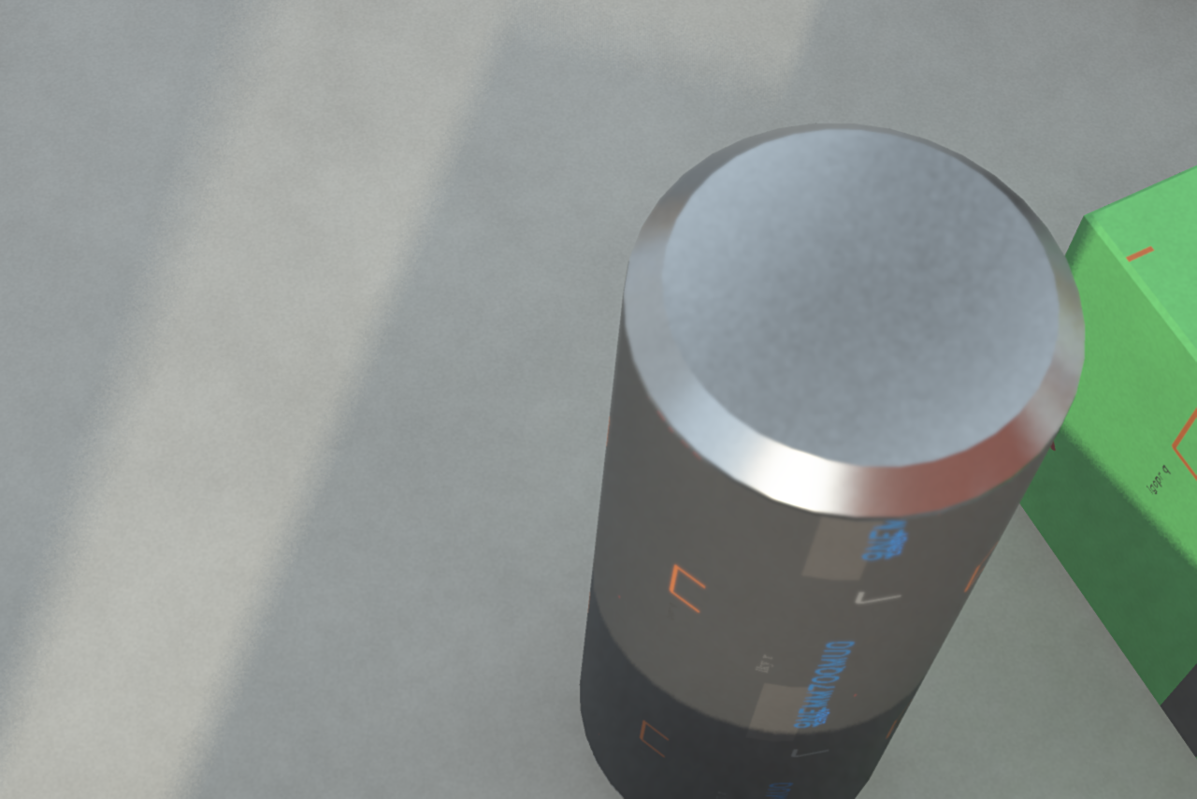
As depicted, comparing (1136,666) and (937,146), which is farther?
(1136,666)

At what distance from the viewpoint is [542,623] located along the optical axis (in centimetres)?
33.9

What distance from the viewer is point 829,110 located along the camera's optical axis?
0.398 m

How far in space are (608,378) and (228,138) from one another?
9.3 centimetres

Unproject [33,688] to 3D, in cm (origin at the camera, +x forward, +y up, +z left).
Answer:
(32.9, -4.9, 9.7)

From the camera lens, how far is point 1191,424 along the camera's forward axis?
0.955 feet

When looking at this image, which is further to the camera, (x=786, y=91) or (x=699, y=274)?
(x=786, y=91)

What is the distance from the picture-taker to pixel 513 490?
35.1cm

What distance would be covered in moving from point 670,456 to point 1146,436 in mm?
118

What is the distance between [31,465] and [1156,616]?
7.89 inches

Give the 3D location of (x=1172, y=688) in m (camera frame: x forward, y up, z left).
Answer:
(0.330, -0.050, -0.098)

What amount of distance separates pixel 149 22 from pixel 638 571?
0.207 metres

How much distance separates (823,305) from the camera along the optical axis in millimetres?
215

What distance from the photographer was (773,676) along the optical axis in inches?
9.81

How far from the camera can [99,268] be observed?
370 mm

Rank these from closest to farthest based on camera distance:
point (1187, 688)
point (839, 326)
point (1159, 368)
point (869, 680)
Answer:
point (839, 326) < point (869, 680) < point (1159, 368) < point (1187, 688)

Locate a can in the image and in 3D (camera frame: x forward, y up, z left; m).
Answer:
(811,454), at (0.206, -0.006, -0.023)

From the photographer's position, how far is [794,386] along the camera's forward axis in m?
0.210
